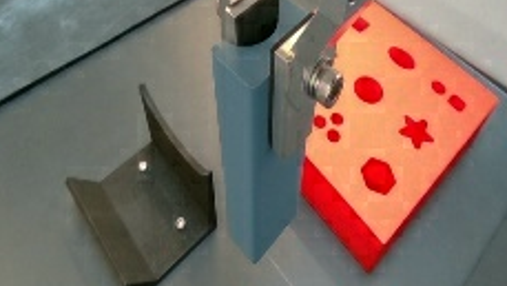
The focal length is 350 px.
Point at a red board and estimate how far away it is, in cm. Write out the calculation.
Pixel: (406, 111)
Edge pixels: (312, 208), (435, 48)
Size in pixels = √((435 − 312)² + (208 − 48)²) = 202 px
Real size ≈ 23.4 cm
Distance = focal length × real size / size in pixels = 350 × 23.4 / 202 = 40.5 cm
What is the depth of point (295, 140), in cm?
14.5
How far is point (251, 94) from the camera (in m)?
0.130
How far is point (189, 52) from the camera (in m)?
0.506
